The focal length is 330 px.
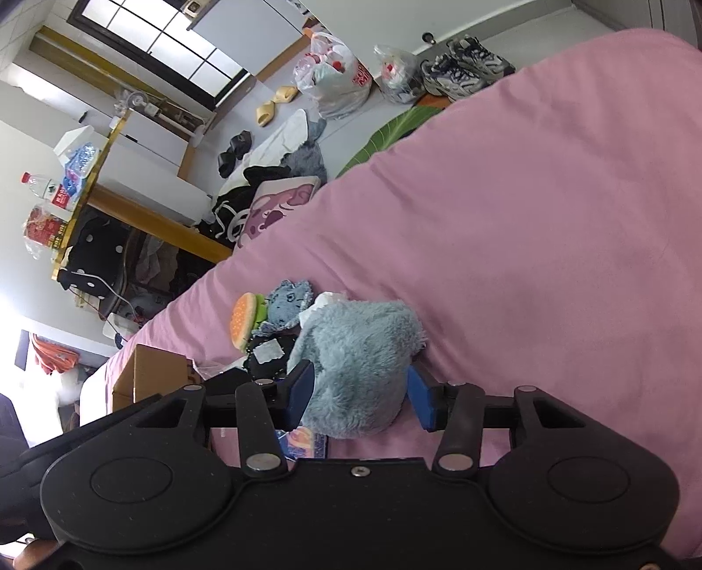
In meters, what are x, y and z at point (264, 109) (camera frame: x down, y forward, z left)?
(-0.953, 1.492, 0.515)

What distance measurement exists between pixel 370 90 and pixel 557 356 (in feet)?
3.940

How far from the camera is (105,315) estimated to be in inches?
42.15

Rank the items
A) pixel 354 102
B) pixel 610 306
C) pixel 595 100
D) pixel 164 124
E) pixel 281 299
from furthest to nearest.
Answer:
pixel 164 124 > pixel 354 102 > pixel 281 299 > pixel 595 100 > pixel 610 306

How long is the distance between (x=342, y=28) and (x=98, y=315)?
4.971ft

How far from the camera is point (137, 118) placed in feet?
5.850

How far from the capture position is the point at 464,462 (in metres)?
0.055

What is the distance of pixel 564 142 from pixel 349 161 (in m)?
0.911

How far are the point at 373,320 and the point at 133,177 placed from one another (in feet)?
5.070

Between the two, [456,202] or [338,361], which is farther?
[456,202]

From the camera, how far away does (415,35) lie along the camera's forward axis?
0.834 m

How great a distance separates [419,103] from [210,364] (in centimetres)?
92.8

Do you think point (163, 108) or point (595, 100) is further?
point (163, 108)

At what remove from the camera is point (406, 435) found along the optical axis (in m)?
0.184

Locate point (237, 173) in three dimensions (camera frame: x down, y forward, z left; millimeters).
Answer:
(-562, 1438, 604)

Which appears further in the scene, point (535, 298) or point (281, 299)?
point (281, 299)

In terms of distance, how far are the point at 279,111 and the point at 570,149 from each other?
1649 mm

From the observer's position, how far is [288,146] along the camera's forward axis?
4.103 feet

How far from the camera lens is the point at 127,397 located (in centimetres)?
37.1

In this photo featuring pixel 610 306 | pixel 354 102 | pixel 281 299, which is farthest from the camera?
pixel 354 102

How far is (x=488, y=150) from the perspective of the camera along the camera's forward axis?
20.6 cm

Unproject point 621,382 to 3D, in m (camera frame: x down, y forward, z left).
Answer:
(0.046, 0.118, -0.129)

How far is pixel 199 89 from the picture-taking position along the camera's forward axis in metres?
2.149
